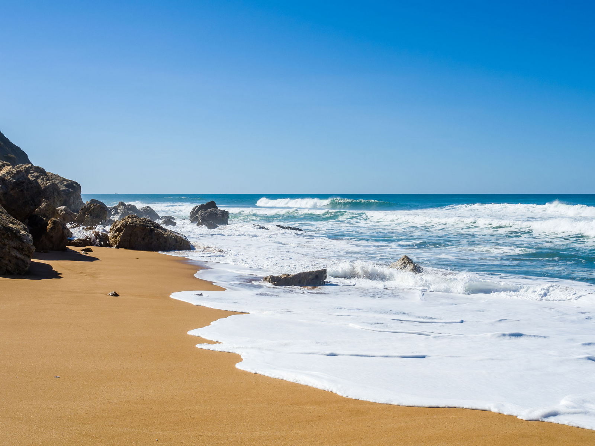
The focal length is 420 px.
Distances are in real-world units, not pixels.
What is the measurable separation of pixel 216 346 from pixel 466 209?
4261cm

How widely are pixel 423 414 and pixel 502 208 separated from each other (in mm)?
40421

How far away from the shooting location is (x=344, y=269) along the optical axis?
961cm

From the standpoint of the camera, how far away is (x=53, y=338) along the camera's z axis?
3.68 metres

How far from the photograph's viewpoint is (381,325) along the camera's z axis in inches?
203

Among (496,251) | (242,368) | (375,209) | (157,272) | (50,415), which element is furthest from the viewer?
(375,209)

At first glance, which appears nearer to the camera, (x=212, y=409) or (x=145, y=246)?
(x=212, y=409)

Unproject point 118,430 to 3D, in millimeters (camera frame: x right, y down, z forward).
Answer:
(-931, 1080, 2191)

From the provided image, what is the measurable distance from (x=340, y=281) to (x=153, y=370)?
5999mm

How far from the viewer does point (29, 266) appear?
671 cm

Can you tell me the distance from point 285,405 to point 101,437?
108 centimetres

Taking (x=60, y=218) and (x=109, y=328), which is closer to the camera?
(x=109, y=328)

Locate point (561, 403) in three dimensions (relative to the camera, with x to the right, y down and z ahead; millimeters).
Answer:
(1860, 1273, 2967)

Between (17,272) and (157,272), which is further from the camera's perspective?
(157,272)

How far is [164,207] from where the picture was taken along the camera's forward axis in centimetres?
6294

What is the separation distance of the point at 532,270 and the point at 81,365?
457 inches

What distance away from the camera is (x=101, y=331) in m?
4.03

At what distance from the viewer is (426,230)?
82.1 feet

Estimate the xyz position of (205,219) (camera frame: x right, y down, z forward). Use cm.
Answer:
(-540, -23, 2462)

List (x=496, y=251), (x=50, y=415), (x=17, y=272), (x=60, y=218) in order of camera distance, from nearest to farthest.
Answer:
(x=50, y=415) → (x=17, y=272) → (x=60, y=218) → (x=496, y=251)

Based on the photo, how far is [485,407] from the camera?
2.80 meters

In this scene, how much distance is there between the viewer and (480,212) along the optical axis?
3838 centimetres

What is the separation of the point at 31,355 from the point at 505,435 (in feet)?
10.9
